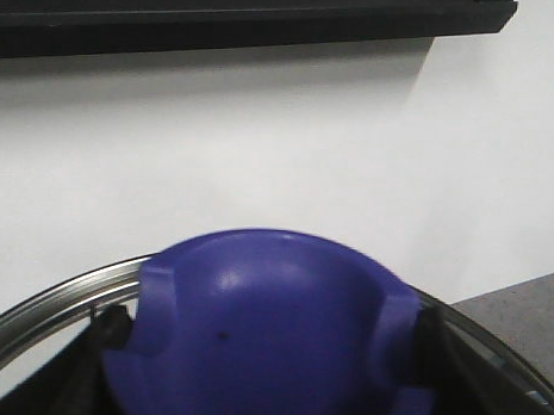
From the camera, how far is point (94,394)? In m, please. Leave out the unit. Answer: 0.096
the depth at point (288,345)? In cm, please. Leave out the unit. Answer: 11.4
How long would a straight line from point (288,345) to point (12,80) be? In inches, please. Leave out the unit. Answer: 11.9
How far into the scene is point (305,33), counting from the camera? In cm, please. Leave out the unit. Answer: 35.8
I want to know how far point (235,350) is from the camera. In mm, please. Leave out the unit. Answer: 112
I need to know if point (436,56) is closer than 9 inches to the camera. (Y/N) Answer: N
